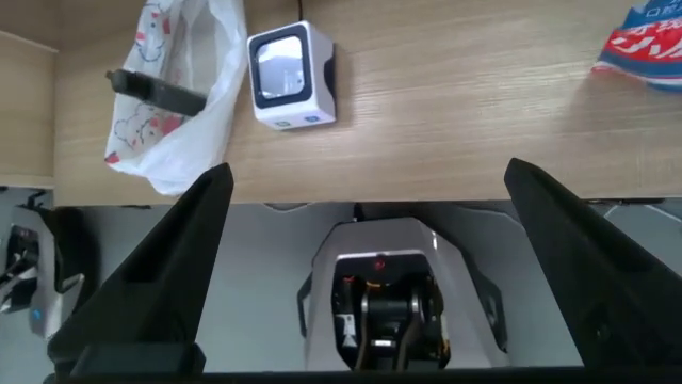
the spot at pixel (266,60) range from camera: 433 mm.
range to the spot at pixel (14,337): 2110 mm.
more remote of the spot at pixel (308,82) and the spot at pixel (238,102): The spot at pixel (238,102).
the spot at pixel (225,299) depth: 1465 mm.
